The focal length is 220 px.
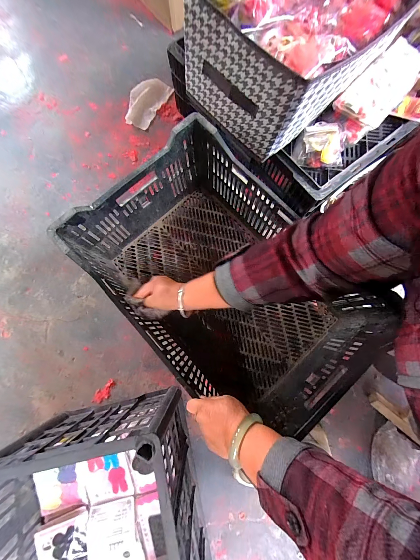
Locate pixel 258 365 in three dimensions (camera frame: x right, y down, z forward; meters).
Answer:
(0.130, 0.227, 0.588)

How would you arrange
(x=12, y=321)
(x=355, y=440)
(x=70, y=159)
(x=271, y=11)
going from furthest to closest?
(x=70, y=159) > (x=12, y=321) > (x=355, y=440) > (x=271, y=11)

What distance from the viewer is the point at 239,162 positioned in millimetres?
469

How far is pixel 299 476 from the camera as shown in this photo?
244mm

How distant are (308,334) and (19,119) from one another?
121.8 centimetres

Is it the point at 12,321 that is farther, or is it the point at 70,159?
the point at 70,159

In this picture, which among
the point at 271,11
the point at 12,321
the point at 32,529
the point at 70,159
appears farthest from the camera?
the point at 70,159

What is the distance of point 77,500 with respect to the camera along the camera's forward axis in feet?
1.517

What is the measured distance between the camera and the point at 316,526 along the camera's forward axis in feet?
0.684

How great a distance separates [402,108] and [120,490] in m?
1.068

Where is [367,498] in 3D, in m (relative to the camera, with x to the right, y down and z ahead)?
(0.146, 0.202, 0.205)

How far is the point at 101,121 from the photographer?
2.548ft

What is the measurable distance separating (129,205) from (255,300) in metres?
0.387

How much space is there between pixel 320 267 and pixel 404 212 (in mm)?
100

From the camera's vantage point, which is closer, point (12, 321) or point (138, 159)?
point (12, 321)

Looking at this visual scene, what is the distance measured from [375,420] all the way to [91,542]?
691 mm

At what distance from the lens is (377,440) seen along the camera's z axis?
563 millimetres

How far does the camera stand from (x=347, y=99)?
0.461 metres

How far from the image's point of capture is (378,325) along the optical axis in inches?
17.60

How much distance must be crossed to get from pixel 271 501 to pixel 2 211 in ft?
3.257

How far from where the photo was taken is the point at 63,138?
2.508ft

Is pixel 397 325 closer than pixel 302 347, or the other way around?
pixel 397 325

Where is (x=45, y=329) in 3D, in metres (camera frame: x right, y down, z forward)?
(-0.462, 0.138, 0.622)
